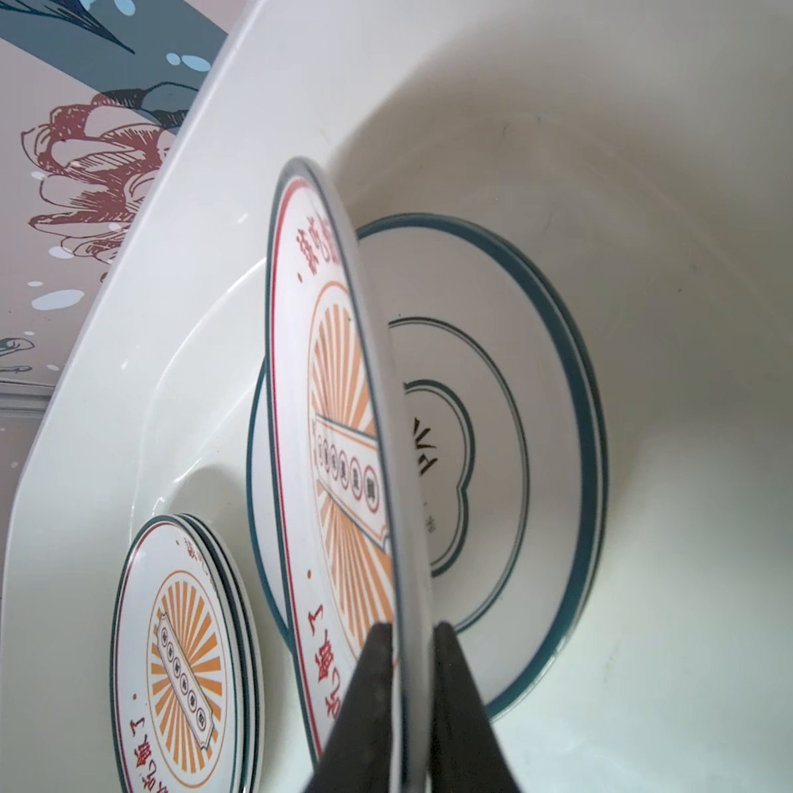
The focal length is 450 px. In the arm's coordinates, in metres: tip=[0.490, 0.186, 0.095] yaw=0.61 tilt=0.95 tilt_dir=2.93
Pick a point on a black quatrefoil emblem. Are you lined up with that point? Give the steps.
Black quatrefoil emblem: at (446, 456)
Spot straight below the gripper: (520, 597)
Error right in the picture ~ -0.029 m
Error up in the picture ~ 0.039 m
Picture right, in the arm's axes = (cos(yaw), sin(yaw)) = (cos(0.61), sin(0.61)) = (0.820, 0.573)
Picture up, in the arm's axes = (-sin(yaw), cos(yaw)) = (-0.573, 0.820)
Move = error right * picture right + error up * picture up = -0.029 * (0.820, 0.573) + 0.039 * (-0.573, 0.820) = (-0.046, 0.015) m
Target = tip + move = (0.490, 0.186) + (-0.046, 0.015) = (0.444, 0.201) m
Distance to move = sqrt((-0.046)**2 + 0.015**2) = 0.048 m
Lined up (within 0.02 m)? 0.048 >= 0.02, so no
